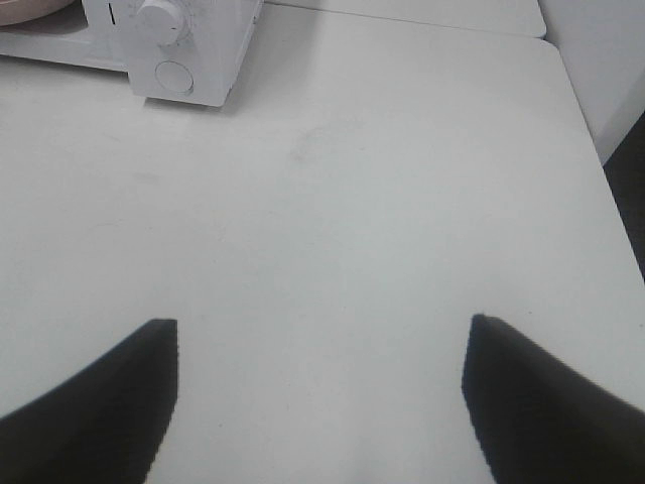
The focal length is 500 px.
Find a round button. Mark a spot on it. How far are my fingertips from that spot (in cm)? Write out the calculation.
Where the fingertips would meet: at (323, 353), depth ~ 12.0 cm
Round button: at (173, 76), depth ~ 48.7 cm
Ahead = object depth - fingertip depth = 48.7 - 12.0 = 36.7 cm
Right of the fingertips ~ -14.3 cm
Down from the fingertips ~ -17.2 cm
Straight-line distance = sqrt(ahead**2 + right**2 + down**2) = sqrt(36.7**2 + (-14.3)**2 + (-17.2)**2) = 43.0 cm
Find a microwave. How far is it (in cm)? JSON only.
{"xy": [179, 49], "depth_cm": 46.5}
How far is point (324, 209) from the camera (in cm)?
46.0
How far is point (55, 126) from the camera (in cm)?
49.6
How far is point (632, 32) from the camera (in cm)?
51.4
